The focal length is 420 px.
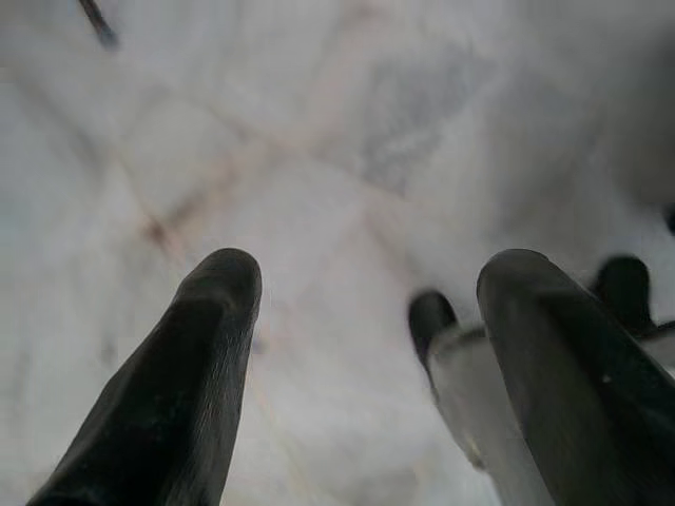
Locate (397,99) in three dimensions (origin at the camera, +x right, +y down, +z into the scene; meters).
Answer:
(0.082, -0.230, 0.620)

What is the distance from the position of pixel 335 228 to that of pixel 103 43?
573 mm

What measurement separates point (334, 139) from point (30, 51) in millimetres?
692

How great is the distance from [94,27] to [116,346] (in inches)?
23.38

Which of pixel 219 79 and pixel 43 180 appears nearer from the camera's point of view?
pixel 219 79

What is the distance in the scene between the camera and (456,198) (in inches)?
23.95

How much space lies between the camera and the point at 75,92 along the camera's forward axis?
784 millimetres

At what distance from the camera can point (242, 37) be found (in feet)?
2.13

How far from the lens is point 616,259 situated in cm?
58.3

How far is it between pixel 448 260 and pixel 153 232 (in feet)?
1.50

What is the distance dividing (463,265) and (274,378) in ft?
1.06

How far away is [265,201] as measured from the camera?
2.098 ft

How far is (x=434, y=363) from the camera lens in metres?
0.32

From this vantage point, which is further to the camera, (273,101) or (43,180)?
(43,180)

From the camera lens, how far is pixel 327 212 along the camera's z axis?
629mm

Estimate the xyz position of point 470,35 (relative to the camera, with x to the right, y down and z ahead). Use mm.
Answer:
(188, -321, 611)

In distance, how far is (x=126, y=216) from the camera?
0.68 metres

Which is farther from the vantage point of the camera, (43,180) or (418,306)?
(43,180)

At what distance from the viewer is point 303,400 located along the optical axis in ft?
2.05

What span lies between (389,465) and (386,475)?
16 millimetres

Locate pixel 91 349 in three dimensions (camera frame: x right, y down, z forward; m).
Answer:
(-0.408, 0.152, 0.681)
